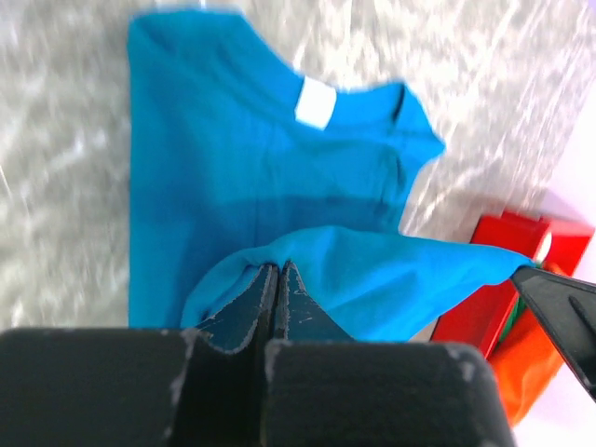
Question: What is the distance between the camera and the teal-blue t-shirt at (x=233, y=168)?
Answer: Approximately 0.21 metres.

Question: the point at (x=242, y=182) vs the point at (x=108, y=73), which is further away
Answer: The point at (x=242, y=182) is the farther one.

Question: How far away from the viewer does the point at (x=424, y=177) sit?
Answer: 0.35 metres.

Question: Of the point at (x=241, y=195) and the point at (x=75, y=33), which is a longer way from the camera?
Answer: I think the point at (x=241, y=195).

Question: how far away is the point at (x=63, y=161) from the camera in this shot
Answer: The depth is 0.16 metres.

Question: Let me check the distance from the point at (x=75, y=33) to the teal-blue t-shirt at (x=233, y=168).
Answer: Somewhere around 0.09 metres.

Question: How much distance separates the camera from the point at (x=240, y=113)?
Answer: Its depth is about 0.20 metres.

